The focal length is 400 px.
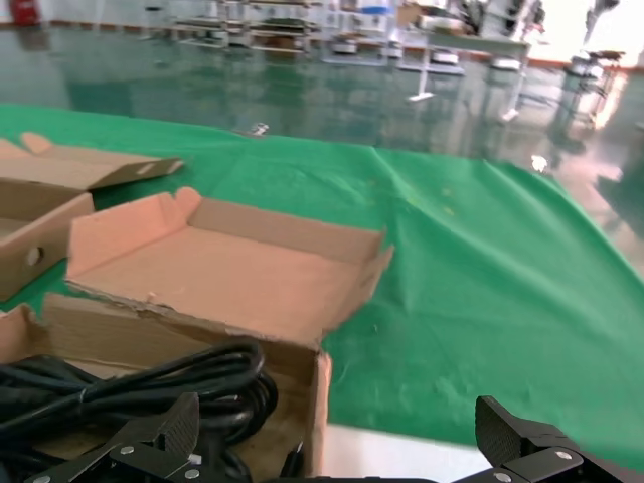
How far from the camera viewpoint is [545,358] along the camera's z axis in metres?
0.33

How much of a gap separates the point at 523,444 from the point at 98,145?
757mm

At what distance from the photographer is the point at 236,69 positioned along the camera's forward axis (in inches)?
170.15

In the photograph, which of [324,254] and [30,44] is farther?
[30,44]

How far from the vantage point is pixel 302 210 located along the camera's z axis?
522 millimetres

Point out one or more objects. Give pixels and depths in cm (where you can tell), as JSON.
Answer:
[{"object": "cables", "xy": [152, 377]}, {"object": "wall", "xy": [320, 404], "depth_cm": 22.9}]

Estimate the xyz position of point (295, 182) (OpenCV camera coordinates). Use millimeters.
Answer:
(-43, -90, 590)

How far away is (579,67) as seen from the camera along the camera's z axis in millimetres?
4199

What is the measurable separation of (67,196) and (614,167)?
3144 millimetres

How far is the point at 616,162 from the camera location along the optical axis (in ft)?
8.77

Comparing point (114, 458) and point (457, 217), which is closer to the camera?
point (114, 458)

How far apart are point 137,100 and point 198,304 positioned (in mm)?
3681

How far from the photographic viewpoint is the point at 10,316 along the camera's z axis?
28.6 cm

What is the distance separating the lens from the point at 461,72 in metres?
4.33

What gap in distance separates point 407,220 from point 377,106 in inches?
125.18

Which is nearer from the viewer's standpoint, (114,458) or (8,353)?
(114,458)

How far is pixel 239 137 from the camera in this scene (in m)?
0.73

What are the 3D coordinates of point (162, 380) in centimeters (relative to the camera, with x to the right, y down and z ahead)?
(-9.8, 8.4, 23.8)
